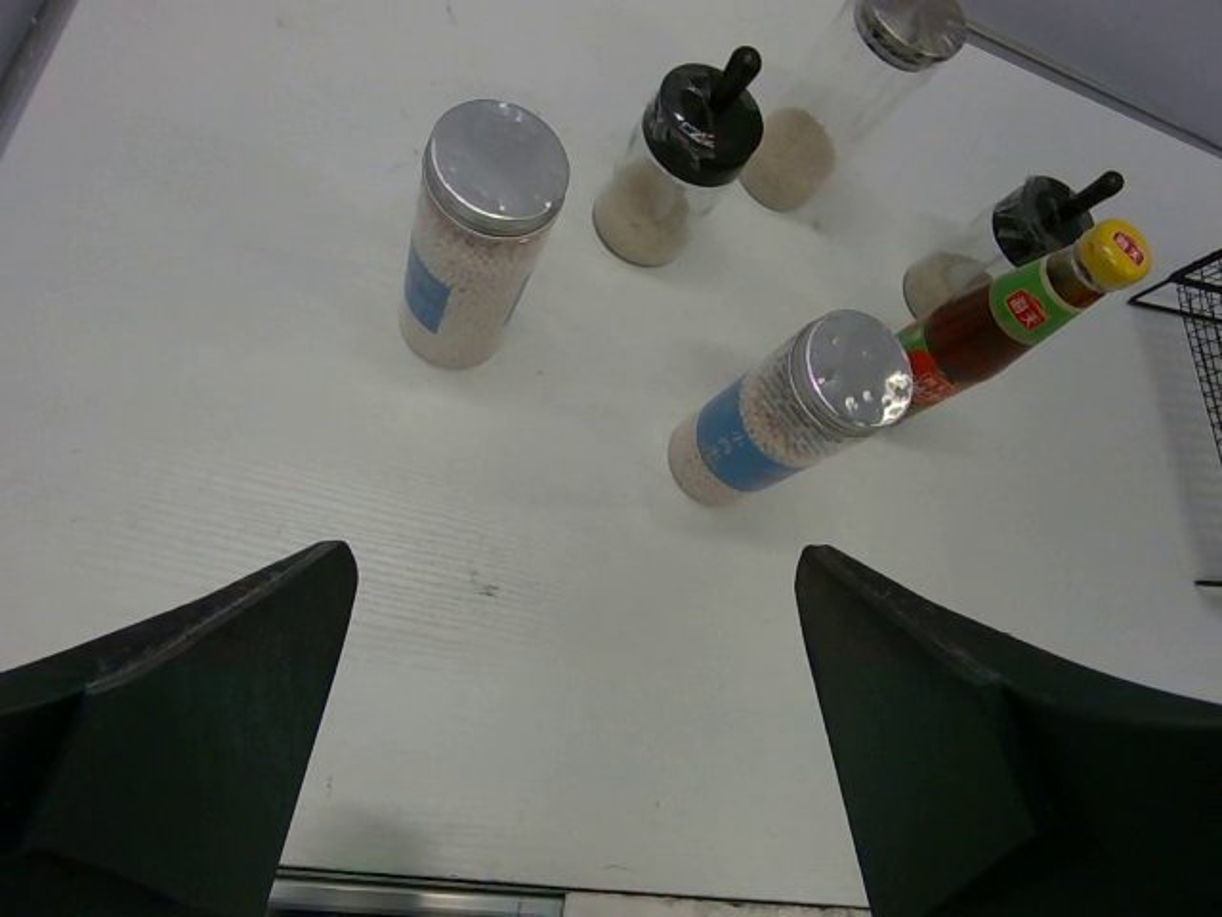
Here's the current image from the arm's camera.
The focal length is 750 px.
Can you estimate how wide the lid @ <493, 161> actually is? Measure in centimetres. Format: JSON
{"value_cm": 5.4}

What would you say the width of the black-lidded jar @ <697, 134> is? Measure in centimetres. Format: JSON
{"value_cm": 5.7}

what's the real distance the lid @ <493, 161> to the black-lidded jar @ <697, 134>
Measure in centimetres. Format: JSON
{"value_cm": 13.8}

